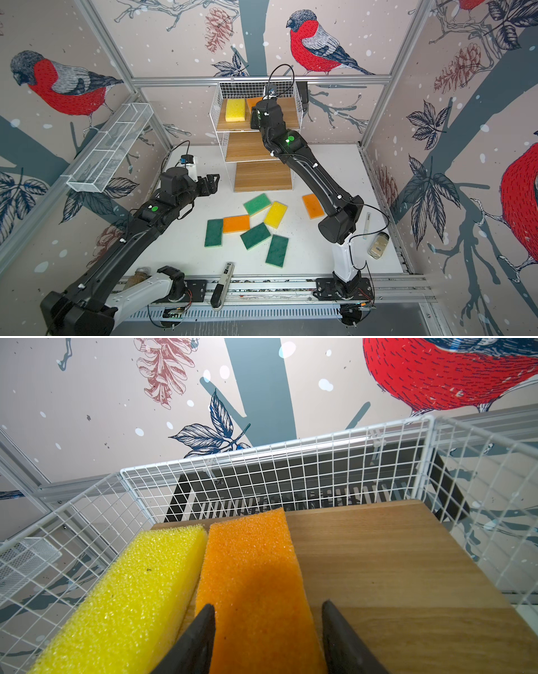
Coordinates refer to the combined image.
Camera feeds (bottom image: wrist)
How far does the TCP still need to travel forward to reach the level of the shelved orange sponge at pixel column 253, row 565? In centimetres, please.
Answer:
About 3.3 centimetres.
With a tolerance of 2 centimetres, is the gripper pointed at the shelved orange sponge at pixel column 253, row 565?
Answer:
Yes.
